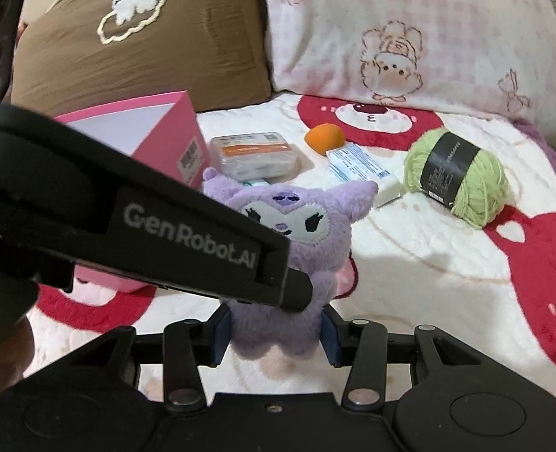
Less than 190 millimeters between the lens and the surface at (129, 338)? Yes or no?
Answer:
yes
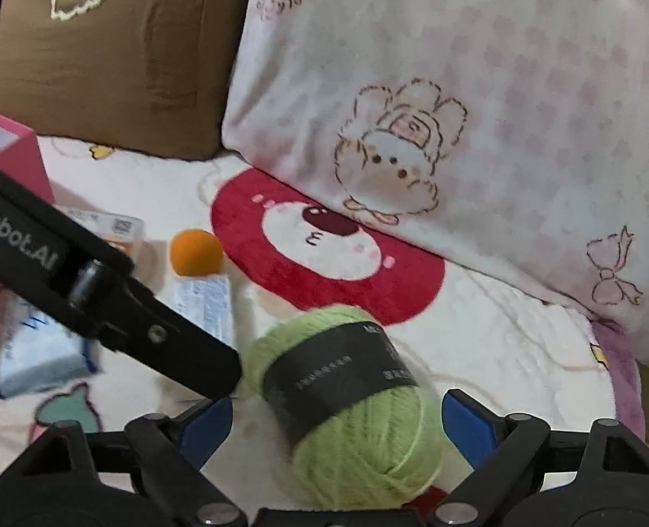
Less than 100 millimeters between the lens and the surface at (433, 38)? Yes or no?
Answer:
no
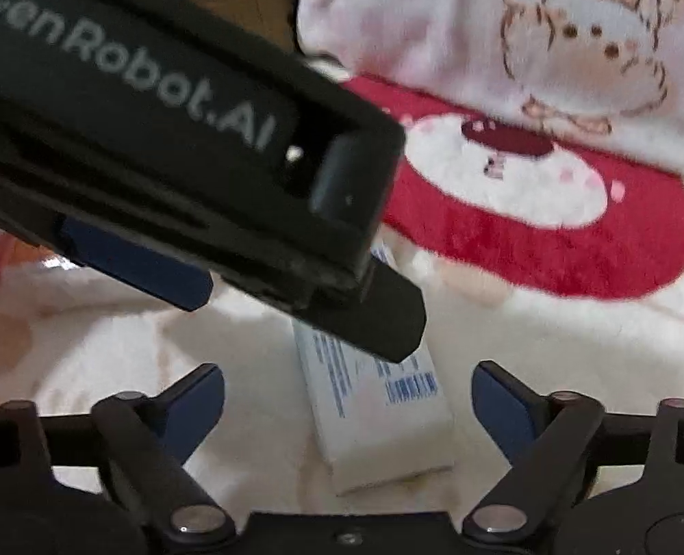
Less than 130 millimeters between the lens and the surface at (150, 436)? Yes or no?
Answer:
yes
